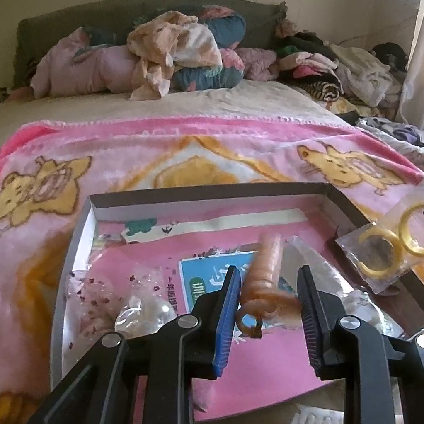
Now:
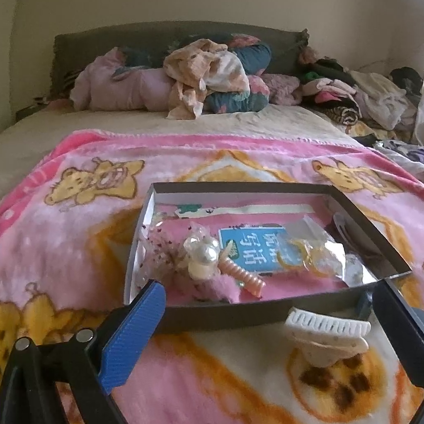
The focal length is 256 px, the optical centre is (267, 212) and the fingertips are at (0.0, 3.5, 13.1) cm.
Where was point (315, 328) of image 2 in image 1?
out of view
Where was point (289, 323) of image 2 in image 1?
out of view
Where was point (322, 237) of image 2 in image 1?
[320, 263]
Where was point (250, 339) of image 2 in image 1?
out of view
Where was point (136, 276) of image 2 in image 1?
[66, 359]
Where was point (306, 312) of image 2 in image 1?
[316, 410]
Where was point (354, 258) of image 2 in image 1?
[364, 297]
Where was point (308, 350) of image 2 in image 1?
out of view
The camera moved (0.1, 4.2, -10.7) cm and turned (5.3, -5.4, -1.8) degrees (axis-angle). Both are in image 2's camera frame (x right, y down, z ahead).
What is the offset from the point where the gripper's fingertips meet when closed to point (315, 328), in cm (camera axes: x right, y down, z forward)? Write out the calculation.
In image 1: out of view, so can't triangulate
Depth ≈ 18.9 cm
Right of the camera ≈ 3.9 cm
Down from the camera ≈ 9.3 cm
Offset = (right, down, depth) - fingertips = (3.9, 9.3, 18.9) - (0.0, 3.5, 13.1) = (3.9, 5.8, 5.8) cm
Is that point where the fingertips would close? no
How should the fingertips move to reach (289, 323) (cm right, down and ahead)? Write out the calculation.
In image 1: out of view, so can't triangulate
Depth ≈ 19.5 cm
Right of the camera ≈ 1.9 cm
Down from the camera ≈ 9.1 cm
Offset = (right, down, depth) - fingertips = (1.9, 9.1, 19.5) - (0.0, 3.5, 13.1) = (1.9, 5.6, 6.4) cm
Is that point where the fingertips would close? no
